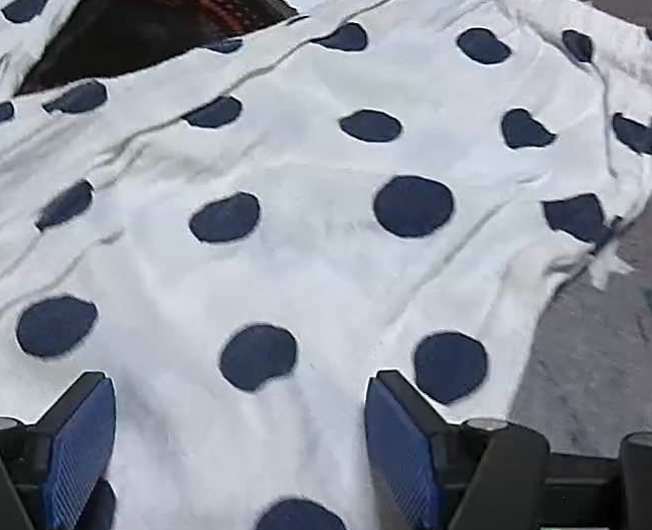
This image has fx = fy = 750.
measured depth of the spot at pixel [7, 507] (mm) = 71
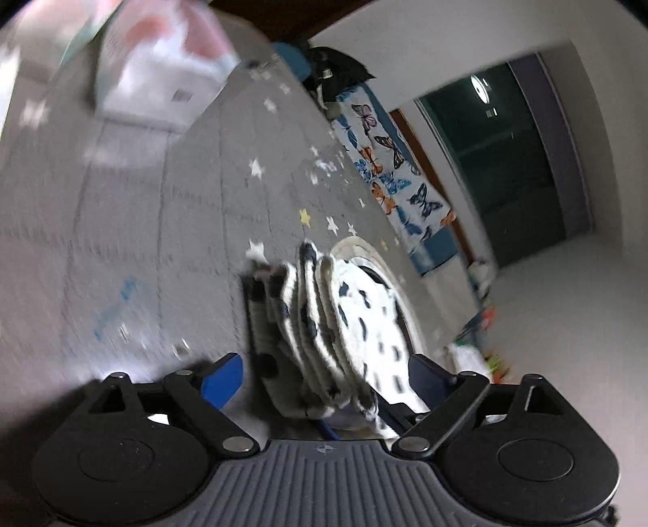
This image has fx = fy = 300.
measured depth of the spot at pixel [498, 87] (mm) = 1937
